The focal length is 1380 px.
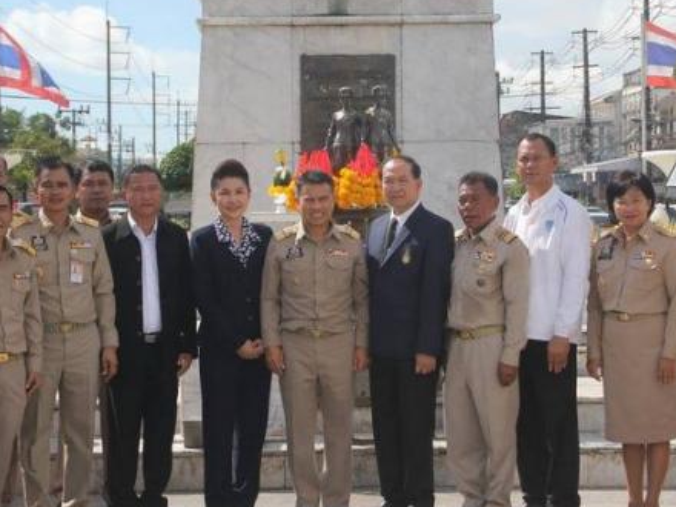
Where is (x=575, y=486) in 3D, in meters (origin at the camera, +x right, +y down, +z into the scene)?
(1.06, 1.04, 6.16)

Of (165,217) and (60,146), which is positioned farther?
(60,146)

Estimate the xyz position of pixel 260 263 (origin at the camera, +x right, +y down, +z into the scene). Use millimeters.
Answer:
(-357, 46, 6365)

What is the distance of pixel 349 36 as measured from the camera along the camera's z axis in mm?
9413

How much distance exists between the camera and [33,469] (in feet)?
19.9

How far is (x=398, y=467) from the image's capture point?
6.30m

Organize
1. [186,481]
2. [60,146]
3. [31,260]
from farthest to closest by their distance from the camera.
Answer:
[60,146]
[186,481]
[31,260]

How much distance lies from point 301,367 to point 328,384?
0.14m

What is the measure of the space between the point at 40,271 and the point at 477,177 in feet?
6.46

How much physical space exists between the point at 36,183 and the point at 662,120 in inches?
2261

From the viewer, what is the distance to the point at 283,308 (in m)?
6.31

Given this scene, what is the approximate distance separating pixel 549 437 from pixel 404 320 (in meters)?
0.83

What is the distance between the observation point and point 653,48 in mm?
23386

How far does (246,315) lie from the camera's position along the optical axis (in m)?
6.32

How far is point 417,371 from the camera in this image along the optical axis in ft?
20.2

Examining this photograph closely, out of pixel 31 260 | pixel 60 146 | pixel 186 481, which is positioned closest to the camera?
pixel 31 260

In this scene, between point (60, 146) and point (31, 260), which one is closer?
point (31, 260)

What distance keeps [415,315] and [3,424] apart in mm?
1849

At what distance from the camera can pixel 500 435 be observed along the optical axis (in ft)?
20.0

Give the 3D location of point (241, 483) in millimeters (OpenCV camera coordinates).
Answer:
(-442, 1057, 6353)

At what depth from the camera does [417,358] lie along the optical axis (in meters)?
6.16

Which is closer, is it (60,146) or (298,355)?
(298,355)

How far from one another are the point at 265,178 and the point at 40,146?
36726 millimetres
